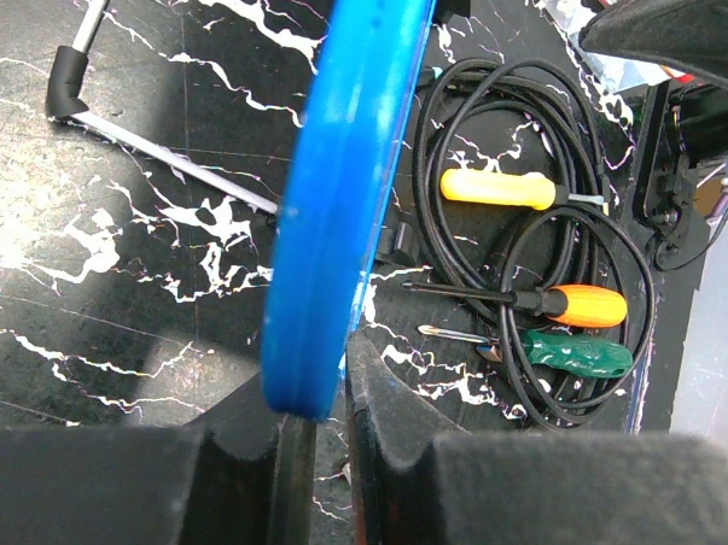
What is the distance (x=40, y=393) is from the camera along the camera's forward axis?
0.185 meters

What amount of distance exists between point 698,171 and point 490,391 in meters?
0.309

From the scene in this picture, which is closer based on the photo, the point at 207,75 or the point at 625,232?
the point at 207,75

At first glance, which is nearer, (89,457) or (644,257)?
(89,457)

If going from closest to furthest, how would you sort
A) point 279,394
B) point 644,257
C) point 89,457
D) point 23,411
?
1. point 89,457
2. point 279,394
3. point 23,411
4. point 644,257

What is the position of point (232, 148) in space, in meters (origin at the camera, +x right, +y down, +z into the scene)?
(-0.059, -0.055, 0.230)

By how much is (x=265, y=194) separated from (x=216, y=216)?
1.01 inches

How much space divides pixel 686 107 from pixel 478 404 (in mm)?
310

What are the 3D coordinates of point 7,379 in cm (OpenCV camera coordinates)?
(-12.8, 3.8, 17.9)

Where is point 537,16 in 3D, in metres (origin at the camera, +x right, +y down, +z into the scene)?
(0.117, -0.173, 0.356)

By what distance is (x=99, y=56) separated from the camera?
200mm

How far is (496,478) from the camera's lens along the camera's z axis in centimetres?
3.3

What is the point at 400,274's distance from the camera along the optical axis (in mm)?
282

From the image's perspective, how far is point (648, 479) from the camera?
33 millimetres

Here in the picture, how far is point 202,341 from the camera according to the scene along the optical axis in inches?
8.65

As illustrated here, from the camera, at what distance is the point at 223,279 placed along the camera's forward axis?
8.91 inches

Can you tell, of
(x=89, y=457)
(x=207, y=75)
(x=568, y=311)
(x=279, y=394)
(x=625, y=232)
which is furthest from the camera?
(x=625, y=232)

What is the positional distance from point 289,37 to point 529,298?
0.188 metres

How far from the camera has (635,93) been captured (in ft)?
1.391

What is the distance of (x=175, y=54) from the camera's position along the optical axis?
217mm

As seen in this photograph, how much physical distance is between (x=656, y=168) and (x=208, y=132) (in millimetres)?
361

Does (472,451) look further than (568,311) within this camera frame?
No
